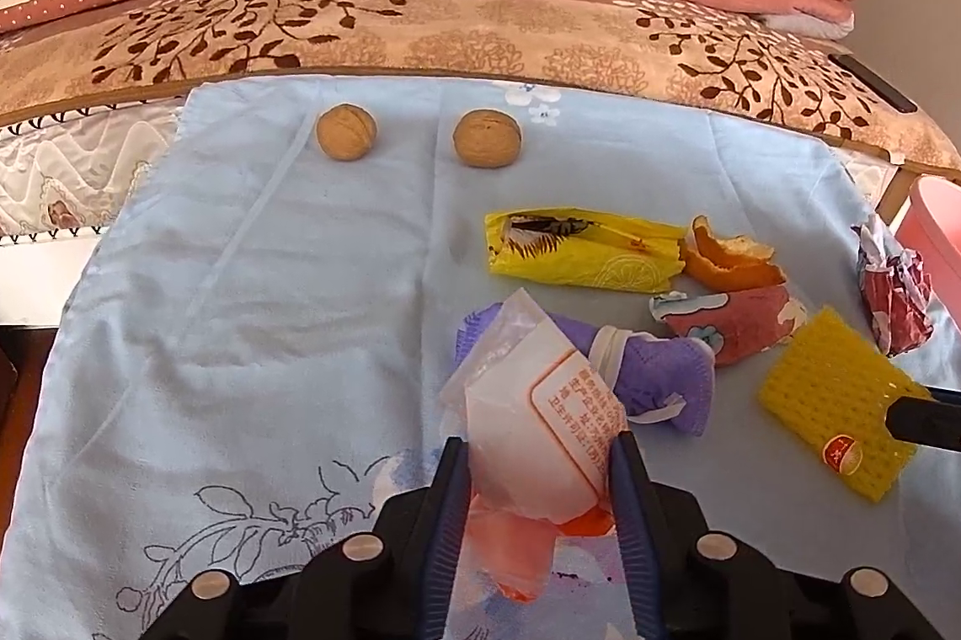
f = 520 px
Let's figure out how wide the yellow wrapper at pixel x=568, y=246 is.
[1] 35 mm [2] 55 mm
1
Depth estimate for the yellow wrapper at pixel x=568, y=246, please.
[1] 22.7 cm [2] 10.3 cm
1
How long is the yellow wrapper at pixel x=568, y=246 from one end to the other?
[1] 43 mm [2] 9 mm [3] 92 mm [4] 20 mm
3
